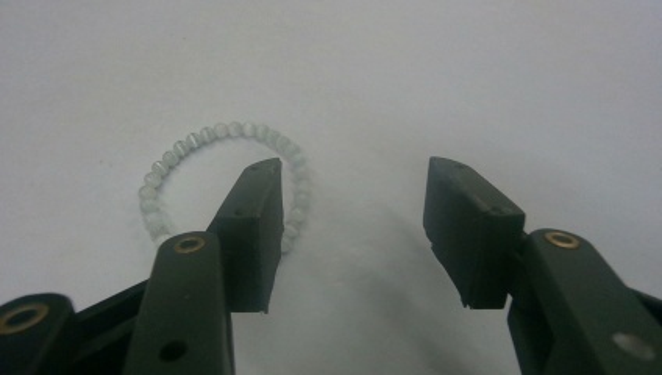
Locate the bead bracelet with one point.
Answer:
(222, 182)

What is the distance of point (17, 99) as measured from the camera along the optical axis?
0.503ft

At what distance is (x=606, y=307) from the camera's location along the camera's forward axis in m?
0.053

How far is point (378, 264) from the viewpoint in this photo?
111 mm

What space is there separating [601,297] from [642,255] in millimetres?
82

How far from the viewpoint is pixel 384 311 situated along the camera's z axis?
4.04 inches

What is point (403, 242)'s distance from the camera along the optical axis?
0.377 feet

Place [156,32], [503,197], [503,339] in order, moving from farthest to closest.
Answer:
1. [156,32]
2. [503,339]
3. [503,197]

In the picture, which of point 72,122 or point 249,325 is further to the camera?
point 72,122

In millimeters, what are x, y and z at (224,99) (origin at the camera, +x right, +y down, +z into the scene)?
(-48, -40, 153)

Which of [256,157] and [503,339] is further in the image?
[256,157]

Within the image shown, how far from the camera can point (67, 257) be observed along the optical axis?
113 millimetres

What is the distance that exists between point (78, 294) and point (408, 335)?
0.103 metres

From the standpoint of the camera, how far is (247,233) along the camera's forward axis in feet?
0.240

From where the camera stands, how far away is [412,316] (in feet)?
0.334

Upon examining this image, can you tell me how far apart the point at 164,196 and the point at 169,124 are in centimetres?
3.7

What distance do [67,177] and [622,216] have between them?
206mm

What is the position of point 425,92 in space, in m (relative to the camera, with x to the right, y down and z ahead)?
(0.043, -0.043, 0.154)
